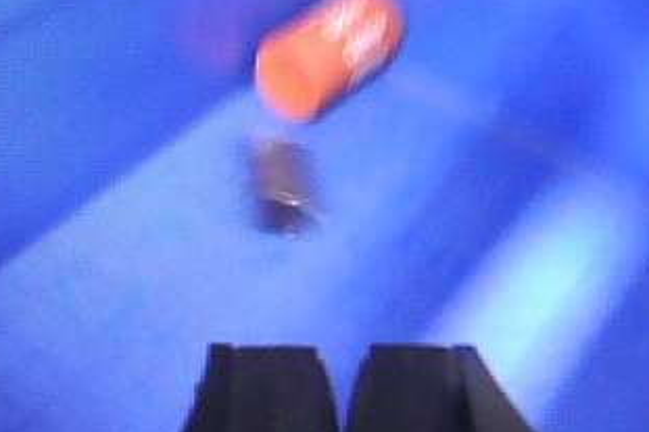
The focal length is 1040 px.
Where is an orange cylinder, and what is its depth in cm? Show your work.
Pixel: (330, 49)
Edge pixels: (304, 13), (356, 84)
Size in the image = √((356 − 304)² + (84 − 13)²) = 88 px
Real size ≈ 4.9 cm
Depth = focal length × real size ÷ size in the image = 1040 × 4.9 ÷ 88 = 57.9 cm
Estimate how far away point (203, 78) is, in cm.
53.4
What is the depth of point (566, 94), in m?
0.555
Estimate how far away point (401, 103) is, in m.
0.595
